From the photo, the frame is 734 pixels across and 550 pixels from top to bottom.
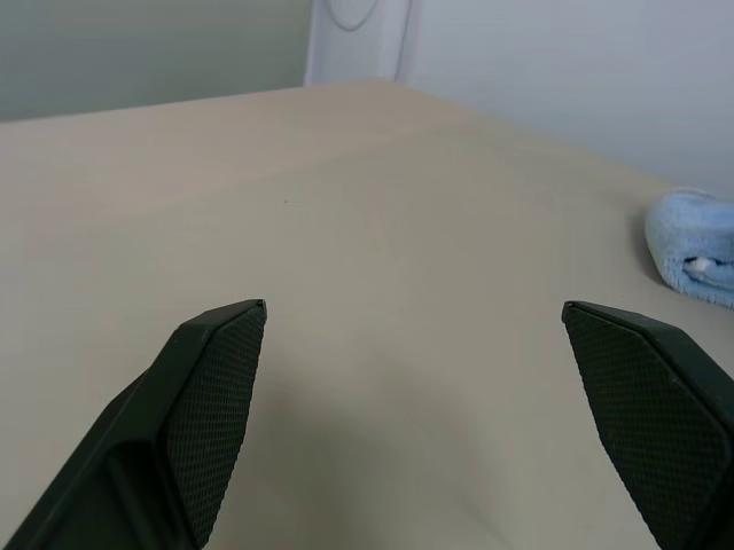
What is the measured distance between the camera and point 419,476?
16.6 cm

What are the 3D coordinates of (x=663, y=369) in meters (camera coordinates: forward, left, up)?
(0.069, -0.046, -0.014)

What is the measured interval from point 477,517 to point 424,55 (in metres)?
0.799

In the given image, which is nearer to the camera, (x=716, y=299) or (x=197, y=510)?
(x=197, y=510)

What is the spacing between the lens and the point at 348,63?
90.2cm

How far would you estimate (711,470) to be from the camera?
6.0 cm

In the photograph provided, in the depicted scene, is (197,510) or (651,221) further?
(651,221)

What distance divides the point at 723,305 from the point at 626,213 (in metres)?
0.127

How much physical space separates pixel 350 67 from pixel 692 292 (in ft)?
2.551

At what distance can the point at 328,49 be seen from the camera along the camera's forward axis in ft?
3.019

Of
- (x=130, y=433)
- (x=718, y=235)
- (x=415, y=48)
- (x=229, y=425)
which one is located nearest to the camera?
(x=130, y=433)

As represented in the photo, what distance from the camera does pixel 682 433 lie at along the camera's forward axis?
0.213 ft

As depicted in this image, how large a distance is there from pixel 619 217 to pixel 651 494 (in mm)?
377

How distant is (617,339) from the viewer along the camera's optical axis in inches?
3.22

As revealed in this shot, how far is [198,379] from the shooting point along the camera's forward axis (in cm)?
6.8

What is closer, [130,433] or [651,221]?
[130,433]

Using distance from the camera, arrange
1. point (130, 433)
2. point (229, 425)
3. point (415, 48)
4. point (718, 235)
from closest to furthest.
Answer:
point (130, 433) < point (229, 425) < point (718, 235) < point (415, 48)

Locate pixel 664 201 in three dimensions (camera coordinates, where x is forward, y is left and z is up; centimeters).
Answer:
(35.1, -23.4, 6.0)

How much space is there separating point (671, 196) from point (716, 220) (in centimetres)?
4.5

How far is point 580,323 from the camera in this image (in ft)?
0.317

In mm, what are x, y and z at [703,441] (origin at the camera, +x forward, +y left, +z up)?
(61, -46, -23)

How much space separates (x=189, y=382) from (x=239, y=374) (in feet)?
0.068

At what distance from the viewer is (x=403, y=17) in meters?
0.806
